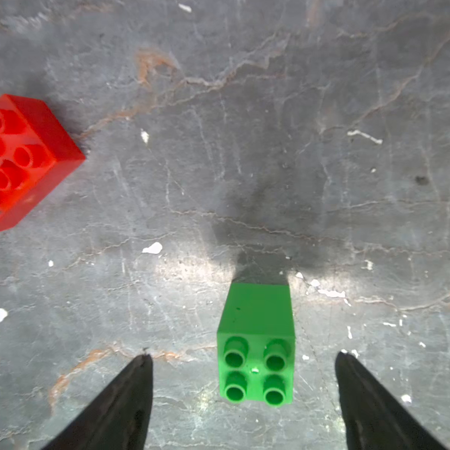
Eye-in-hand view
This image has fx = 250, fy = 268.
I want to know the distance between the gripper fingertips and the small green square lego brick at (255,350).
0.3 inches
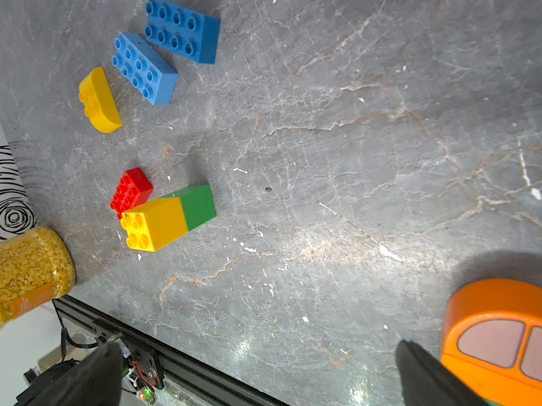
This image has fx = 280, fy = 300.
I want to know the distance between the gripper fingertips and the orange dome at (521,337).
5.6 inches
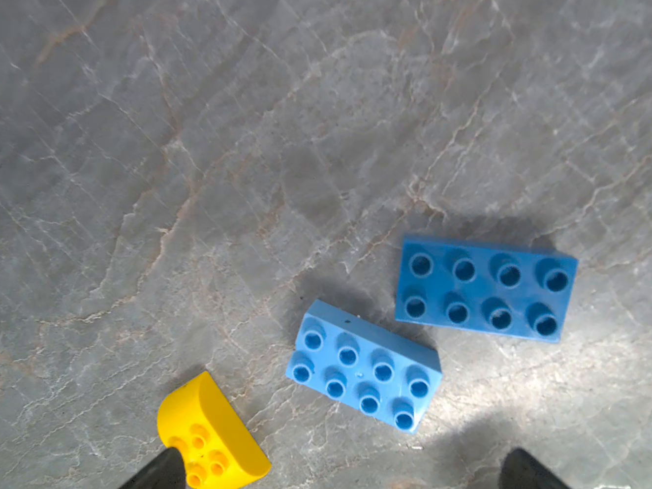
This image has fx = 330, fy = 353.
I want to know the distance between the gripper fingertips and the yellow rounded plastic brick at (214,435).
4.0 inches
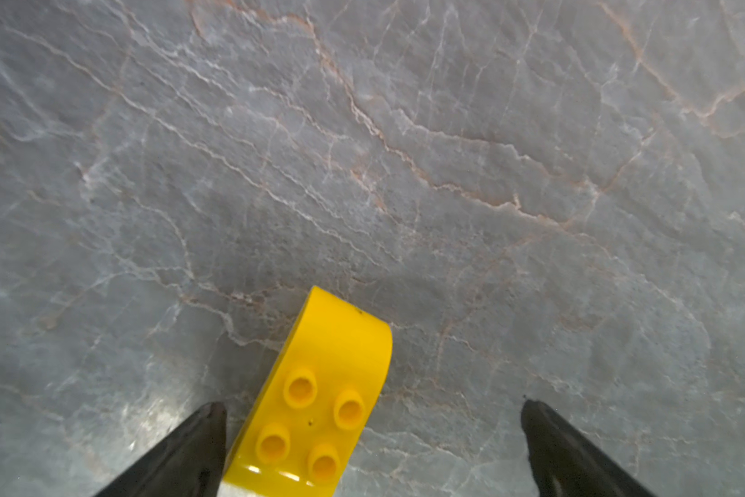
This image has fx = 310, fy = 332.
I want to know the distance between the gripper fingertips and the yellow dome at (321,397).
0.7 inches
